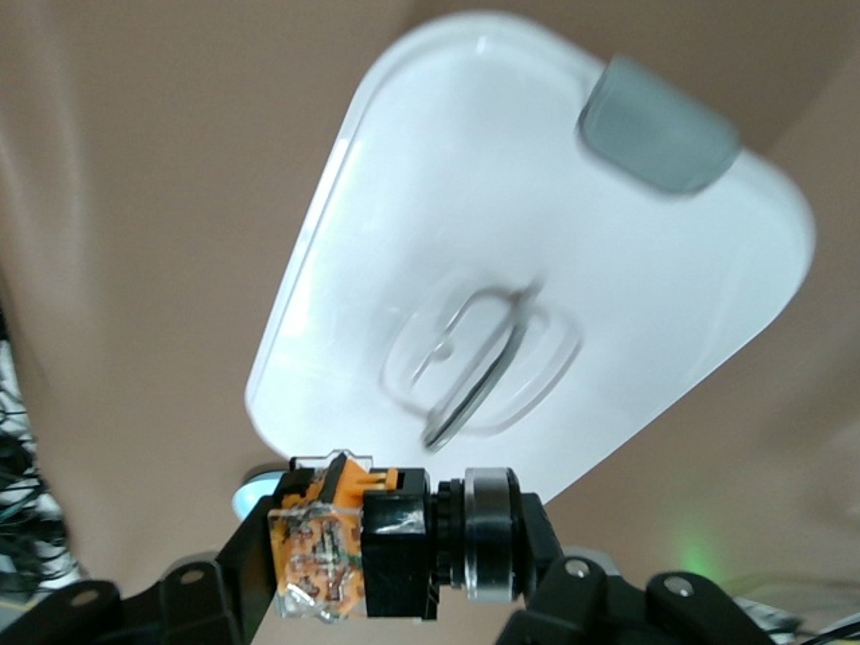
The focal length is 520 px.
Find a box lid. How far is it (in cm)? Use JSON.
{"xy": [538, 227], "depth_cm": 24.6}
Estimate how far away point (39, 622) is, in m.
0.096
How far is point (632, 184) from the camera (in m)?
0.223
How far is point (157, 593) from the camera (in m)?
0.111
